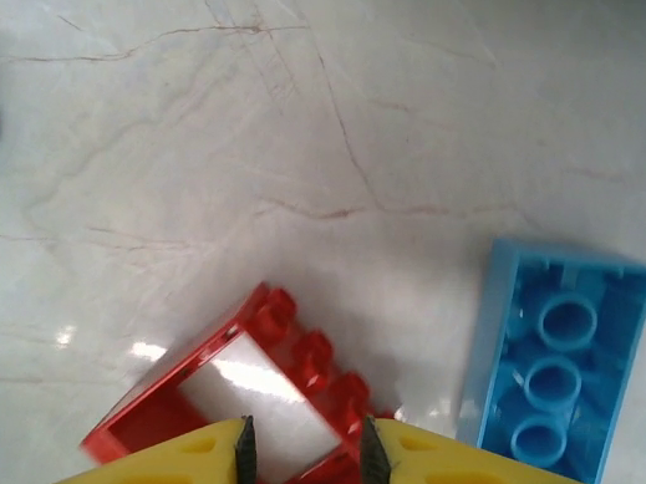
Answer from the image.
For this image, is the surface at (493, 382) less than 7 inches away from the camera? yep
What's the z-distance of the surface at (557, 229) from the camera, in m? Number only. 0.134
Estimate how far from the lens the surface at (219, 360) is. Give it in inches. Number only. 5.8
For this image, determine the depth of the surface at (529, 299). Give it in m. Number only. 0.118
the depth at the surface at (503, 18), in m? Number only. 0.125
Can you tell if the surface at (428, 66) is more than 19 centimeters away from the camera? nope
